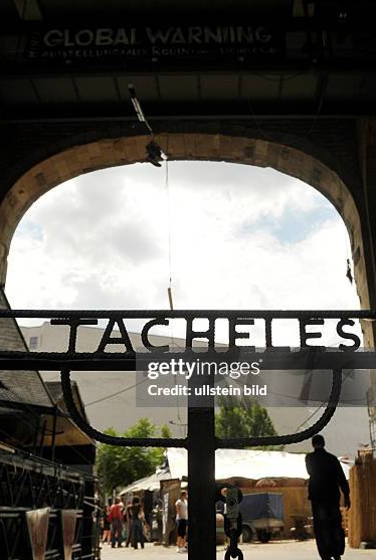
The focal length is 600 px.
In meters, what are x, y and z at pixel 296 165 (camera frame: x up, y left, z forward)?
(2.46, -2.32, 12.89)

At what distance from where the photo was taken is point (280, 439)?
2526 millimetres

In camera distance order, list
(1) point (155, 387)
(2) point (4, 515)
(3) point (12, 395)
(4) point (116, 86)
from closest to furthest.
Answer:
1. (1) point (155, 387)
2. (2) point (4, 515)
3. (3) point (12, 395)
4. (4) point (116, 86)

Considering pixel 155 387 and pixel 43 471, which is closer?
pixel 155 387

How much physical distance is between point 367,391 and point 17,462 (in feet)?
22.1

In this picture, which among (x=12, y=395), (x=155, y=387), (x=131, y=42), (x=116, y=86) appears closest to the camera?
(x=155, y=387)

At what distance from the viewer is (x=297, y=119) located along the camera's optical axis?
1214 centimetres

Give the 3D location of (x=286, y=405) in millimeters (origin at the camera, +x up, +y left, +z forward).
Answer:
(-781, -609, 3751)

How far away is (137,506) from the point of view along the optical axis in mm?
15196

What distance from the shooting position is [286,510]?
55.1 feet

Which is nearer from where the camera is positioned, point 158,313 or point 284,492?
point 158,313

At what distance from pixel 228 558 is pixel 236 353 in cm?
80

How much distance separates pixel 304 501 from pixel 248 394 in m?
15.6

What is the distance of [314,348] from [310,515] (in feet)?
53.6

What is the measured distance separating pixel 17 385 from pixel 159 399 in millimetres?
4879

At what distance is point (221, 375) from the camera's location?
2670mm

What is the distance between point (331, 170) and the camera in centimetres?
1229

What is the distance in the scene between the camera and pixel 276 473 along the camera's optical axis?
52.6ft

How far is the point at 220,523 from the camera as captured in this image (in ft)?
46.0

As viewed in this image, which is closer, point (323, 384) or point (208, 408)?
point (208, 408)

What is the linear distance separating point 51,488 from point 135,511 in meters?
9.56

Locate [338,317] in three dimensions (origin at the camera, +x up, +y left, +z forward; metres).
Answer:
(-0.17, -0.68, 2.74)

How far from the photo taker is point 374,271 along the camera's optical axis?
11.5 meters
